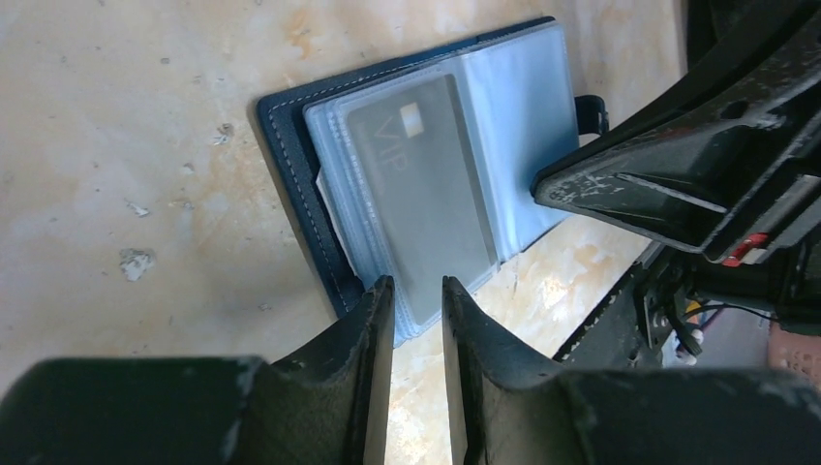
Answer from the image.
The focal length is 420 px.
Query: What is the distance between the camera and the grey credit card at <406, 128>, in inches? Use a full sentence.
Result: Looking through the camera, the grey credit card at <406, 128> is about 5.9 in away.
